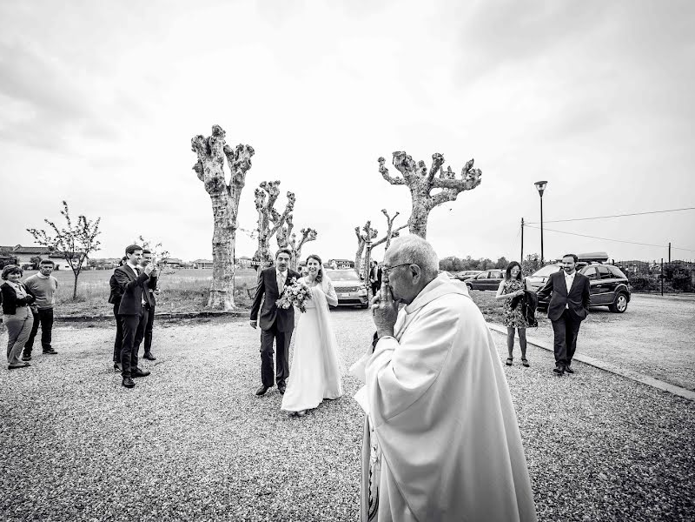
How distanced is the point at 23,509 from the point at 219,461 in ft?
4.68

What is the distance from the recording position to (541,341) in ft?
26.3

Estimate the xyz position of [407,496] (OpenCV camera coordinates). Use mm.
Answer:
(263, 1060, 1460)

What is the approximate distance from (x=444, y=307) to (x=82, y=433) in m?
4.27

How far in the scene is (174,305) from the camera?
1291 centimetres

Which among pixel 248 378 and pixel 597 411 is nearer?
pixel 597 411

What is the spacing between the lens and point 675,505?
2597mm

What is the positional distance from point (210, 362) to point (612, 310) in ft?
49.1

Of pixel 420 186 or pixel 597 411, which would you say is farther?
pixel 420 186

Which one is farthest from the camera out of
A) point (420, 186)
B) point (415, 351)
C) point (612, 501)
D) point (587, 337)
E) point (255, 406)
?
point (420, 186)

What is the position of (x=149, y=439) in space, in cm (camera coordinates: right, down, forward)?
(-214, 193, 335)

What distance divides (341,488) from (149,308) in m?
5.16

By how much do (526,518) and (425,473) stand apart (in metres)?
0.61

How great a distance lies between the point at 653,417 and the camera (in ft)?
13.5

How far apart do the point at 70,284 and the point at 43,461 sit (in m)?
28.8

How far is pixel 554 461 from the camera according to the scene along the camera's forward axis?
316cm

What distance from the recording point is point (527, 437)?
3.60 metres

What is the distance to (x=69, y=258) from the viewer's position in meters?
14.4

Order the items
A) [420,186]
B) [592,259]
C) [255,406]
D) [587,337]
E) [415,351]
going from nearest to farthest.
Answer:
[415,351]
[255,406]
[587,337]
[420,186]
[592,259]

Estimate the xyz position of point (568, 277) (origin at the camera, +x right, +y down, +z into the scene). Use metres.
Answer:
(3.94, 0.31, 5.97)

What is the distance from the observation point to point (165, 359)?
627cm

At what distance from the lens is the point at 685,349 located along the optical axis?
24.8 feet
